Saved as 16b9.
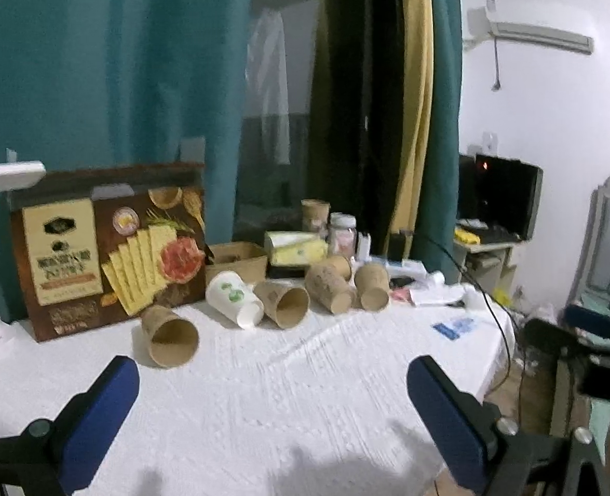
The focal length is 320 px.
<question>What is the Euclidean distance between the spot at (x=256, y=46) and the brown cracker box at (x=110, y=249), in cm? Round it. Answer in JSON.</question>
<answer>{"result_cm": 119}</answer>
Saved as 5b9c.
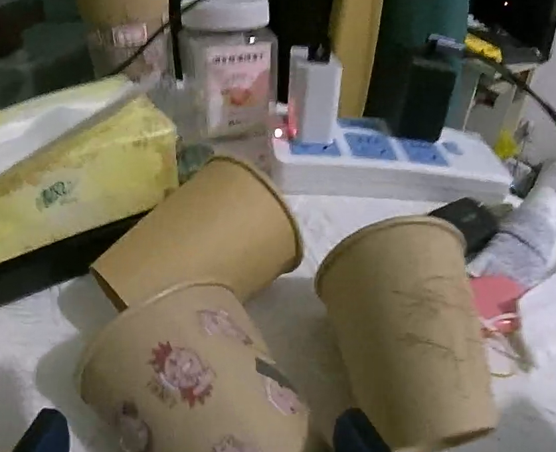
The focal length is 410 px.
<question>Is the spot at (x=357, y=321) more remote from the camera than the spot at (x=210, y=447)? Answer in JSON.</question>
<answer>{"result": true}</answer>
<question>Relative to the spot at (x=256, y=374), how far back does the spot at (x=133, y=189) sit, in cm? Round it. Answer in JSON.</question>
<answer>{"result_cm": 7}</answer>
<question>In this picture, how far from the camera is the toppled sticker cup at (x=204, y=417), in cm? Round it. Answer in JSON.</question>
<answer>{"result_cm": 10}</answer>
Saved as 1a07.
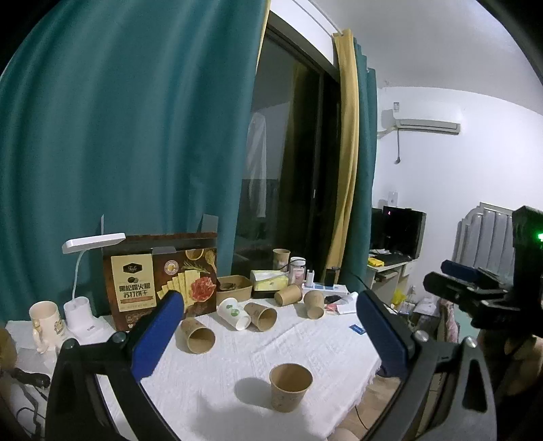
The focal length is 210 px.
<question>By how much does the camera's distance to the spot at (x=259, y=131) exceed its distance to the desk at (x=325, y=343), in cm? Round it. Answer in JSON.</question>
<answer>{"result_cm": 73}</answer>
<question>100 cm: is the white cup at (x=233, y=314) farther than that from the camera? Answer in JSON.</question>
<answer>{"result": false}</answer>
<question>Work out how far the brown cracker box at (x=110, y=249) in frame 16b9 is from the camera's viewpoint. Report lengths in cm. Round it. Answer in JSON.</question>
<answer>{"result_cm": 42}</answer>
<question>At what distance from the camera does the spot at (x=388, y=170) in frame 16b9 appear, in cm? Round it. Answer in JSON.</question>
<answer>{"result_cm": 123}</answer>
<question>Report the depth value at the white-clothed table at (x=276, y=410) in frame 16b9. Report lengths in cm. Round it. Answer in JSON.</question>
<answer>{"result_cm": 33}</answer>
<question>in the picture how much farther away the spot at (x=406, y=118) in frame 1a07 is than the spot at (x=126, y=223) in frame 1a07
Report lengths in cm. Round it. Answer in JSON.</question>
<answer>{"result_cm": 119}</answer>
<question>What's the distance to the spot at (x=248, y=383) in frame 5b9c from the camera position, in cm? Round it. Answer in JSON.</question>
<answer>{"result_cm": 11}</answer>
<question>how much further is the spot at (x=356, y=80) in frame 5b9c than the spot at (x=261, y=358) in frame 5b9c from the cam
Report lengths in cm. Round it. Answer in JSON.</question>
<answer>{"result_cm": 61}</answer>
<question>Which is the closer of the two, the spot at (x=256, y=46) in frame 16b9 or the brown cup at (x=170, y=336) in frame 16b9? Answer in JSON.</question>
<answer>{"result": "brown cup at (x=170, y=336) in frame 16b9"}</answer>
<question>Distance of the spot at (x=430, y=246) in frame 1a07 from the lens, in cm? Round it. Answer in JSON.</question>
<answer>{"result_cm": 168}</answer>
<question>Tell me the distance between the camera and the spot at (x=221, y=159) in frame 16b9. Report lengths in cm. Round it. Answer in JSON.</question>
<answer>{"result_cm": 61}</answer>
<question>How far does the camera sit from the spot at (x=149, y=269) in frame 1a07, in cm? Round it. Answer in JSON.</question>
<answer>{"result_cm": 45}</answer>
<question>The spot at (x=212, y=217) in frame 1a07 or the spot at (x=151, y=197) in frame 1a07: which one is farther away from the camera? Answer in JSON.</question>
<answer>{"result": "spot at (x=212, y=217) in frame 1a07"}</answer>
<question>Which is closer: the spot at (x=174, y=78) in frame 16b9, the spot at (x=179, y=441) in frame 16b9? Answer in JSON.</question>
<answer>{"result": "spot at (x=179, y=441) in frame 16b9"}</answer>
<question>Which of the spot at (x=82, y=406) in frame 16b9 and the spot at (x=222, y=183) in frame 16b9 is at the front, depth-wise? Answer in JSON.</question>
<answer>{"result": "spot at (x=82, y=406) in frame 16b9"}</answer>
